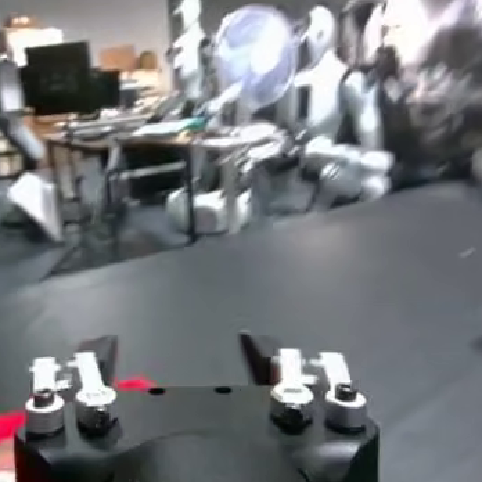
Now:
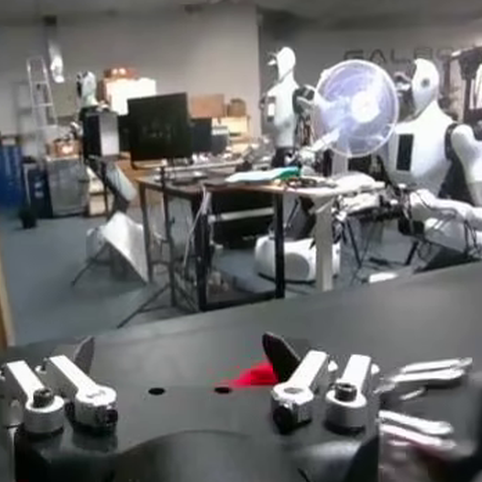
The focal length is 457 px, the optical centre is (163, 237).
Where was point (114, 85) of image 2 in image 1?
[16, 35]
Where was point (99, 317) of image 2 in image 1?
[10, 282]
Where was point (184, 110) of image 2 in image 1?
[86, 59]
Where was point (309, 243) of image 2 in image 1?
[218, 194]
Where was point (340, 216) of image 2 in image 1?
[245, 167]
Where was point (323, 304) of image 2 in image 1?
[214, 250]
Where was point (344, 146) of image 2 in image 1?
[247, 96]
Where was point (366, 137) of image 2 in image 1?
[267, 87]
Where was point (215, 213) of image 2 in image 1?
[129, 169]
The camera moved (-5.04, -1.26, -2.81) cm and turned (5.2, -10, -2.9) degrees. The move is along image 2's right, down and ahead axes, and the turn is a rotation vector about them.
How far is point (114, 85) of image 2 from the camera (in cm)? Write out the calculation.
Same point in image 1: (16, 35)
Lens distortion: small
Corrected for the turn = (16, 35) rotated by (-5.2, 10, 2.9) degrees = (112, 85)
Parallax in x = 112 - 114 = -2 px, too small to triangulate
Depth ≈ 631.9 cm
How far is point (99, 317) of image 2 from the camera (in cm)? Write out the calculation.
Same point in image 1: (10, 282)
Lens distortion: small
Corrected for the turn = (10, 282) rotated by (-5.2, 10, 2.9) degrees = (90, 316)
Parallax in x = 90 - 99 = -9 px, too small to triangulate
Depth ≈ 276.7 cm
